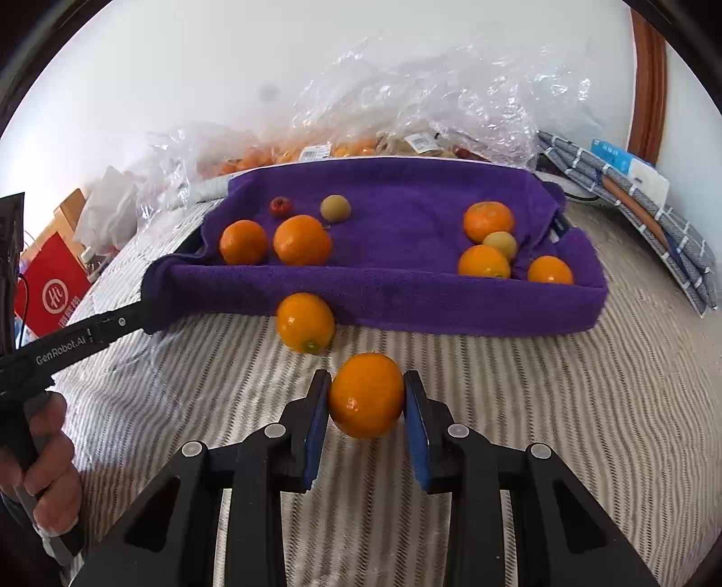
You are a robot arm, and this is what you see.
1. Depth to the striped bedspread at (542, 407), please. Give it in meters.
0.117 m
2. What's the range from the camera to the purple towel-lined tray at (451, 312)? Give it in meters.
0.146 m
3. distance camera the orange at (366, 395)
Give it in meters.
0.100 m
